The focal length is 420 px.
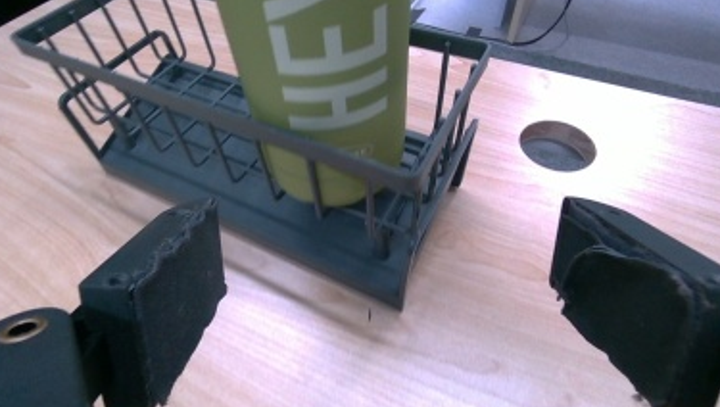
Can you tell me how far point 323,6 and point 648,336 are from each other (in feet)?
0.374

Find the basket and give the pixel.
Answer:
(185,127)

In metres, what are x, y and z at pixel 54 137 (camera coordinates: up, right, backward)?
(0.052, -0.239, -0.318)

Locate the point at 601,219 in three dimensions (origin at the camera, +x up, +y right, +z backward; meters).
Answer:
(-0.003, 0.046, -0.080)

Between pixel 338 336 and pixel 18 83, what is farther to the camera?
pixel 18 83

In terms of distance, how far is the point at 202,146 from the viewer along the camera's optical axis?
26.4cm

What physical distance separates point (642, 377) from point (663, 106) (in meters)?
0.312

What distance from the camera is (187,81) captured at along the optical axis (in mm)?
282

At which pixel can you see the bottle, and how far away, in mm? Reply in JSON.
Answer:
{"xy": [321, 70], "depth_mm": 141}

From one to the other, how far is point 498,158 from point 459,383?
0.495 ft

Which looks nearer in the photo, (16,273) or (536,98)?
(16,273)

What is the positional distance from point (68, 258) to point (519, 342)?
26.3 centimetres

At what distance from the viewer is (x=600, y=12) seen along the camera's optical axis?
5.118ft

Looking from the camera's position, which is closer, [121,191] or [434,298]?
[434,298]

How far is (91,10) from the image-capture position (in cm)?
23.9

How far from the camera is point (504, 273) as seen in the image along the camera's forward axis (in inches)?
9.13

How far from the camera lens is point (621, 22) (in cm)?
152.2

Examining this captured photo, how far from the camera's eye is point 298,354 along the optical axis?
0.688 ft

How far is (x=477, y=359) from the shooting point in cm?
20.5
